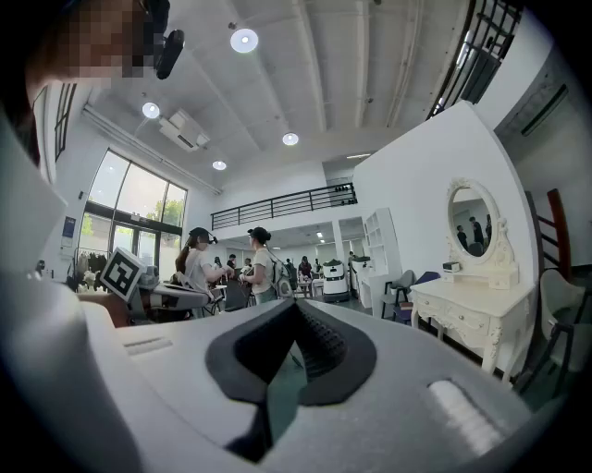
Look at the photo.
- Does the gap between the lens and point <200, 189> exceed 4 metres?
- Yes
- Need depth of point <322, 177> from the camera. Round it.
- Approximately 4.8 metres.
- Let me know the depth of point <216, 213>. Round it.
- The camera is 5.5 metres from point <216, 213>.
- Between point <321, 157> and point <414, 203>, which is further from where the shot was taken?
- Farther: point <321, 157>
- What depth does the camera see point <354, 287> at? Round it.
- About 3.3 metres.
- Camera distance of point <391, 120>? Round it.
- The camera is 3.8 metres from point <391, 120>.
